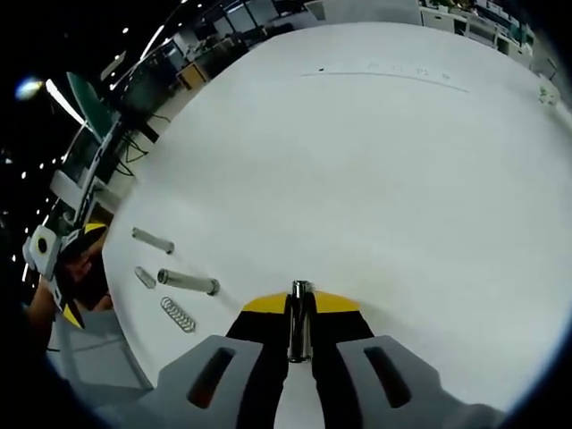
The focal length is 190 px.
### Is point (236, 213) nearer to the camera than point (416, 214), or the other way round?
Point (416, 214)

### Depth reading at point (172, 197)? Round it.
Roughly 25 cm

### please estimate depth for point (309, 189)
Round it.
Roughly 16 cm

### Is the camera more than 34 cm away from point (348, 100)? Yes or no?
No

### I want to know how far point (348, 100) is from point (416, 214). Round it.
Roughly 17 cm

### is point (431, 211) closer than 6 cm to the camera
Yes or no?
No

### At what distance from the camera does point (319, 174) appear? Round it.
Roughly 17 cm

